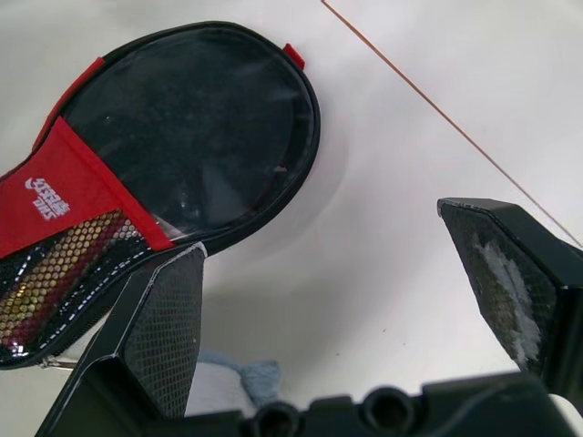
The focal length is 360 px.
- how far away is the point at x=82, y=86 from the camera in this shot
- 24.3 centimeters.
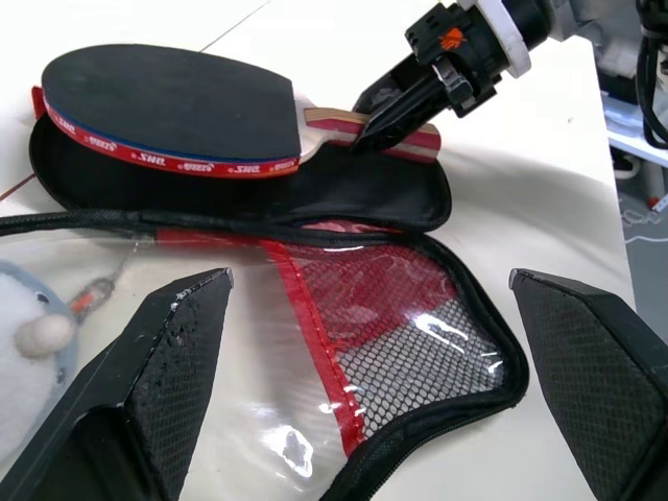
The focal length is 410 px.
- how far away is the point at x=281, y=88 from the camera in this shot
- 28.5 centimeters.
